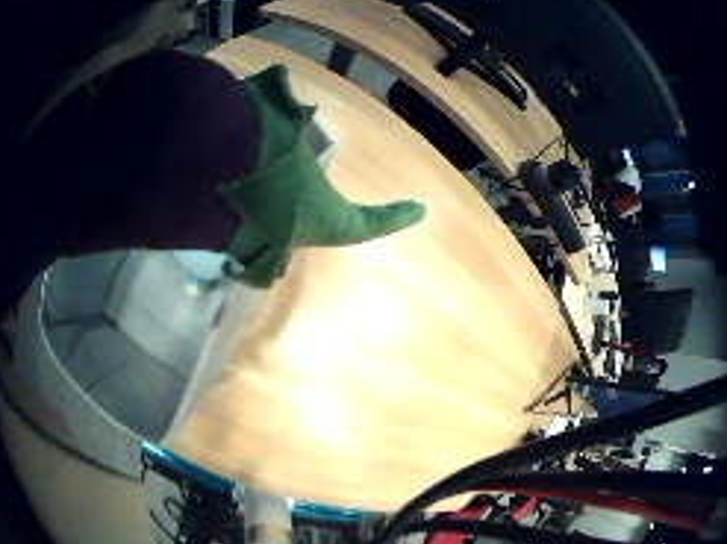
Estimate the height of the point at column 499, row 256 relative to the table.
Its height is 0 mm.
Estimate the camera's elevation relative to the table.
The camera is at 340 mm.
